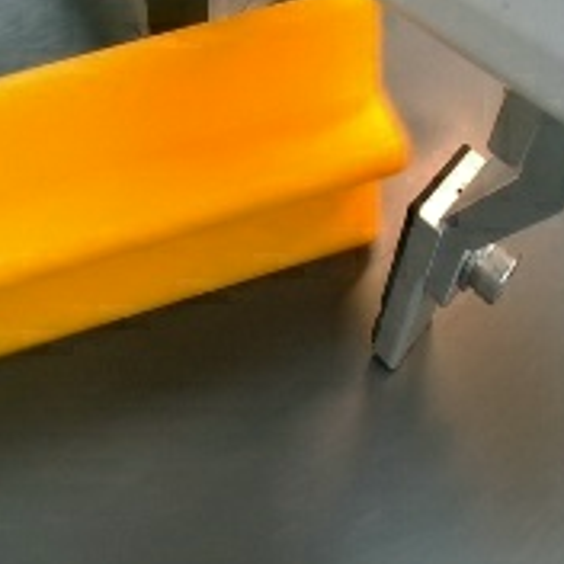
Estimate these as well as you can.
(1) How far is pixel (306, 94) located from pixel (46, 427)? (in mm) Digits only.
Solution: 90
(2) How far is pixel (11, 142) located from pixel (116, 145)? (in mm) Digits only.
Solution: 22
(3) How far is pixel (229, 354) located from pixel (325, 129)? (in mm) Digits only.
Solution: 50
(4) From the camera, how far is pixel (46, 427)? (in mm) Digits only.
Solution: 123
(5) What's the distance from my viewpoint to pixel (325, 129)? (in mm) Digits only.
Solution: 124
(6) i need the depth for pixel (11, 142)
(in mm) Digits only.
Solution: 104
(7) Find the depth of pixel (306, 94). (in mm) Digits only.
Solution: 121
